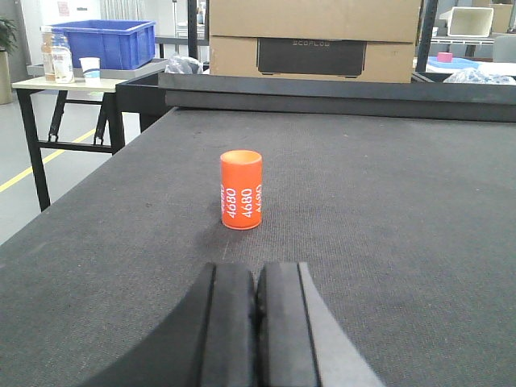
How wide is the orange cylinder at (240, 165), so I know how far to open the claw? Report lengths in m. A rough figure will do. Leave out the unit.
0.04

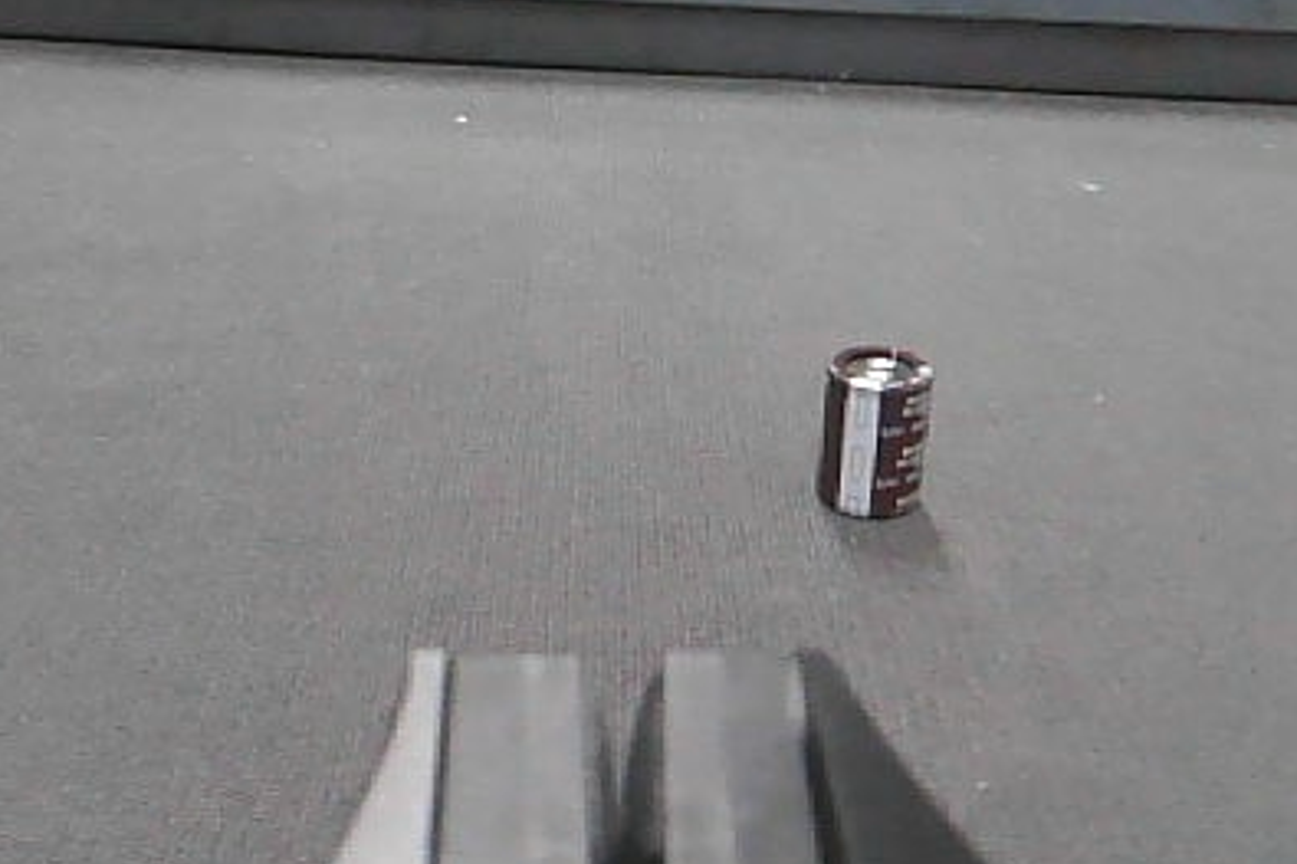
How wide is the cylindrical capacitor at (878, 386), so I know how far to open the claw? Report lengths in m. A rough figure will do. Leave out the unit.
0.03

